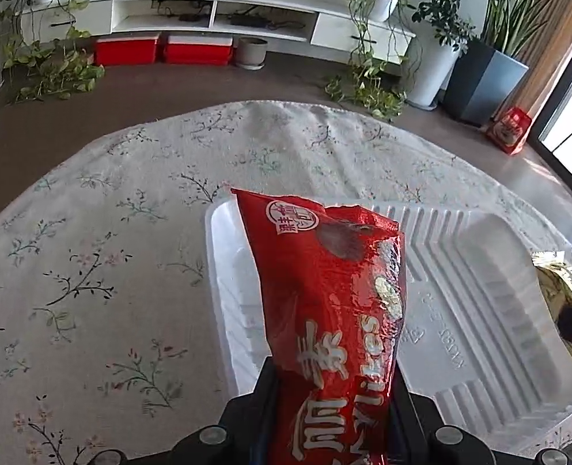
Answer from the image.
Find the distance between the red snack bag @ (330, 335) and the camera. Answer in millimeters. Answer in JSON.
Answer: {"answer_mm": 93}
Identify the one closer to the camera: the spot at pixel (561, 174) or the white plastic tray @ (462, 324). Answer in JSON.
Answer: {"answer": "white plastic tray @ (462, 324)"}
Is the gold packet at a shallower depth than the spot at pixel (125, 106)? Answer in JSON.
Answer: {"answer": true}
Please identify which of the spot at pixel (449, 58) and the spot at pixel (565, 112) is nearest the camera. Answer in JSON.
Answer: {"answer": "spot at pixel (449, 58)"}
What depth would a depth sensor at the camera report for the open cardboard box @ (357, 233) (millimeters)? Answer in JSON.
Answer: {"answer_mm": null}
